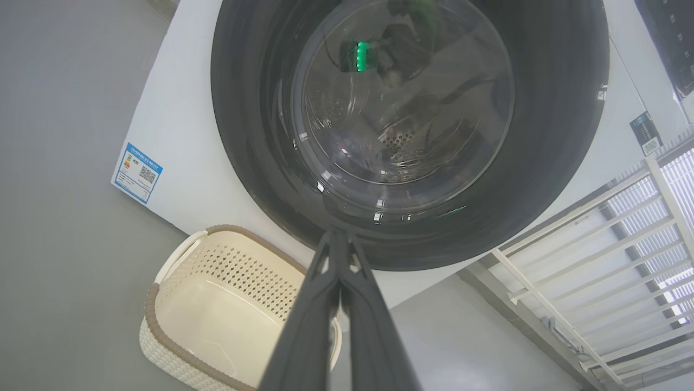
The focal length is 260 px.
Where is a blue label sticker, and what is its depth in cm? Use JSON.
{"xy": [138, 174], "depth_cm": 44.9}
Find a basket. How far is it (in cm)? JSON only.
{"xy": [227, 281], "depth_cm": 50.8}
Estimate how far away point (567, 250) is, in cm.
106.5
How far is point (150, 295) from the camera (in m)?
0.314
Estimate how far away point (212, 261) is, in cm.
48.3
